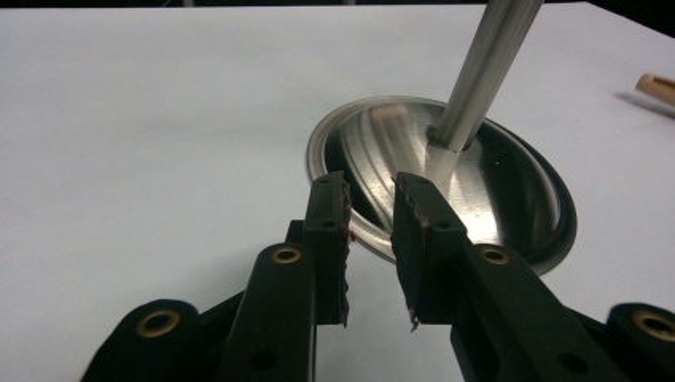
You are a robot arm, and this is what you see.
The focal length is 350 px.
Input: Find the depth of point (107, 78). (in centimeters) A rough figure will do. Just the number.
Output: 22
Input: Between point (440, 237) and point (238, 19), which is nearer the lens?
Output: point (440, 237)
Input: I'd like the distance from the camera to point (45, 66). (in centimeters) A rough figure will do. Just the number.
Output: 22
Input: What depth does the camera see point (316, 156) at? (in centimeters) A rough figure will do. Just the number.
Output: 18
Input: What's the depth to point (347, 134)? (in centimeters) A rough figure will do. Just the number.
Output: 20
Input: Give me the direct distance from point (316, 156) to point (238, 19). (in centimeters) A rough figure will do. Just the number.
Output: 21
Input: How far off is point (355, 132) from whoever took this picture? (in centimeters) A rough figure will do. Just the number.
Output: 20
